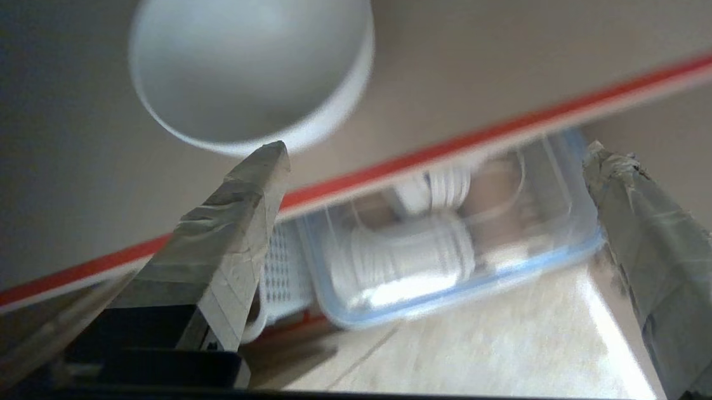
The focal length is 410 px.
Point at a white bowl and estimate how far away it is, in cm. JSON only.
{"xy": [252, 35], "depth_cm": 21.4}
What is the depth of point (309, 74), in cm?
21.8
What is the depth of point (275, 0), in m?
0.208
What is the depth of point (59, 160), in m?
0.250
